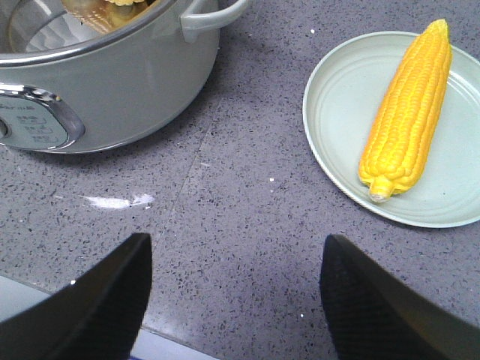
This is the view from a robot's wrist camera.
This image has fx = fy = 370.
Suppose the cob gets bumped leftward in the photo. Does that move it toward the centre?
Yes.
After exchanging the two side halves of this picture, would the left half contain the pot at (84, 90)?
No.
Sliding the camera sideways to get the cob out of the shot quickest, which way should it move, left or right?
Left.
